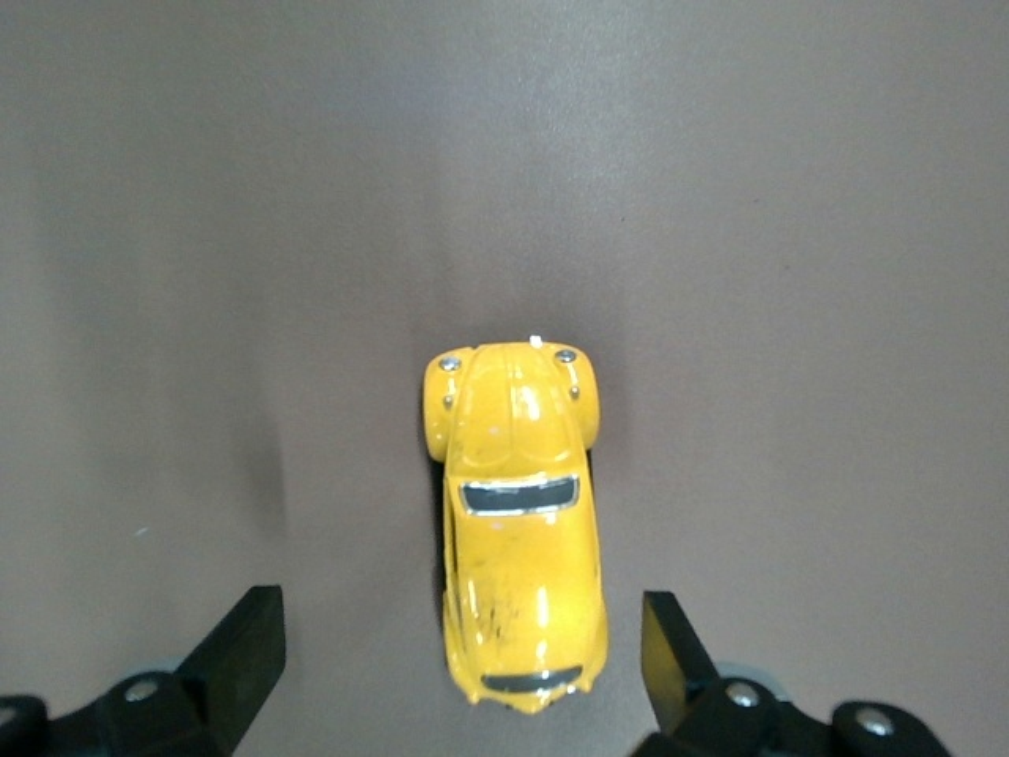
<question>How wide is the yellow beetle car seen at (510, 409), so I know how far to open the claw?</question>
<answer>Roughly 0.038 m.</answer>
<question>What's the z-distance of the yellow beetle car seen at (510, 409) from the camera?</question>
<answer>Roughly 0.150 m.</answer>
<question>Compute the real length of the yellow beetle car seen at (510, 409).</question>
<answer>Roughly 0.095 m.</answer>
